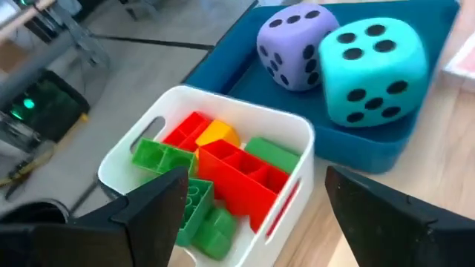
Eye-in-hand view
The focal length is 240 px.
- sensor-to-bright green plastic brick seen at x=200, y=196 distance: 21.8 centimetres
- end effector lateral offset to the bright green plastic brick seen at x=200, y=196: 4.5 centimetres to the left
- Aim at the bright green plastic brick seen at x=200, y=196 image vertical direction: down
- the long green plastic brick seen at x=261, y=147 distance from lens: 23.1 centimetres
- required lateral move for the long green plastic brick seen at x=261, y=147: right
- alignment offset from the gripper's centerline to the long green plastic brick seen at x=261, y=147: 1.1 centimetres to the right, then 3.5 centimetres down
